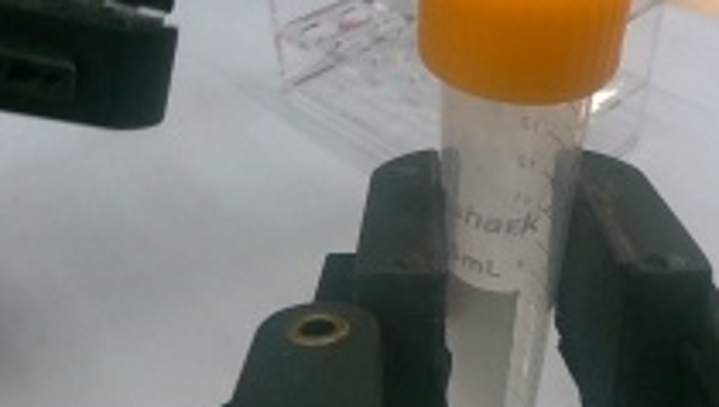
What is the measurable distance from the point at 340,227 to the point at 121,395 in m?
0.099

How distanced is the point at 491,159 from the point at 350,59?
0.865 feet

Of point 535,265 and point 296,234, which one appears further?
point 296,234

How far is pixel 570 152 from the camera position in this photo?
7.5 cm

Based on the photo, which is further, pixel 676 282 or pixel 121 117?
pixel 121 117

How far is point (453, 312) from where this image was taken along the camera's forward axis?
0.296ft

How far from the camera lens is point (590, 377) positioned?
3.30 inches

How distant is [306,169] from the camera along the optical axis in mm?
324

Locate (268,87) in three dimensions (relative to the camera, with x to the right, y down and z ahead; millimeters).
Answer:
(-43, -57, 378)

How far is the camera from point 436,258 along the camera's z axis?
0.252ft

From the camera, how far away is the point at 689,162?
0.307m

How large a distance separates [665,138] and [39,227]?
0.265 m

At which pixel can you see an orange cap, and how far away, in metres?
[525,11], 0.062 metres

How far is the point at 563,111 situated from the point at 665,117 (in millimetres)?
293

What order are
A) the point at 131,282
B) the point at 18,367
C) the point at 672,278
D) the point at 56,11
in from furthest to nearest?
the point at 131,282 > the point at 18,367 > the point at 56,11 > the point at 672,278

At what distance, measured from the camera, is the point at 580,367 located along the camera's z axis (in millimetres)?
88

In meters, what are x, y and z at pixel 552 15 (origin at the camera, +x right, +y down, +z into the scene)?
(0.016, -0.016, 0.062)

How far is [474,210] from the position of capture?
7.9 cm
